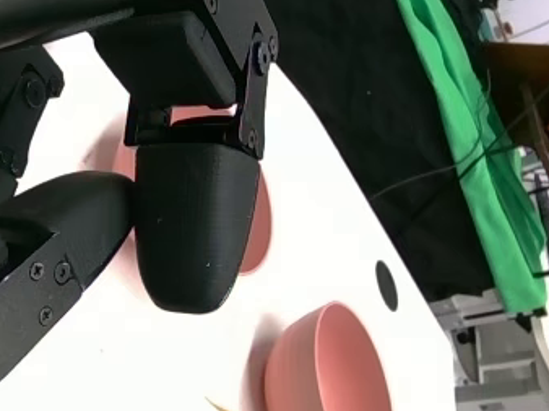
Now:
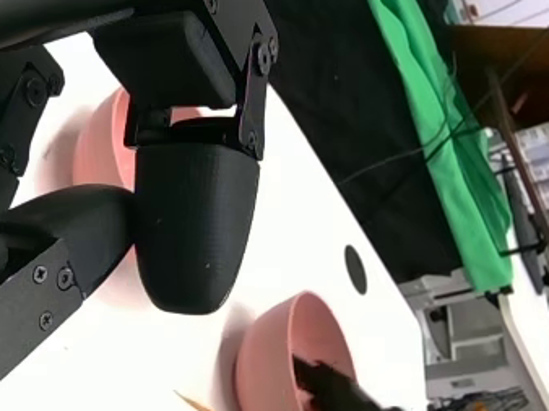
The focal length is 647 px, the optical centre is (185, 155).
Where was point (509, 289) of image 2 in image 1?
[542, 312]
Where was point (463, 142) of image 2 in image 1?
[497, 160]
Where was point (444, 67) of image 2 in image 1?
[478, 84]
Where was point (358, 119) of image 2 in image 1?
[390, 134]
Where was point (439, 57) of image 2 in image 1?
[473, 74]
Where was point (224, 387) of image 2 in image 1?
[254, 396]
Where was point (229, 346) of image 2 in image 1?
[259, 356]
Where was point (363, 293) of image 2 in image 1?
[393, 309]
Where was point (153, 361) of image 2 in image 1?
[186, 366]
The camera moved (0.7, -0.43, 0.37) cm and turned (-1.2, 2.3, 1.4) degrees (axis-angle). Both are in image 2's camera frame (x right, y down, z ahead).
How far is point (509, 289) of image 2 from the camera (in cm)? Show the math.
Same point in image 1: (542, 312)
Lens distortion: small
With the camera's turn undone = (542, 312) rotated by (1.2, -2.3, -1.4) degrees = (511, 286)
Disparity in y = 286 - 289 = -3 px, too small to triangulate
Estimated depth ≈ 118.3 cm
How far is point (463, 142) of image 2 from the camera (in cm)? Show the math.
Same point in image 1: (497, 160)
Lens distortion: small
With the camera's turn undone = (497, 160) rotated by (1.2, -2.3, -1.4) degrees = (465, 139)
Disparity in y = 139 - 142 = -3 px, too small to triangulate
Estimated depth ≈ 108.8 cm
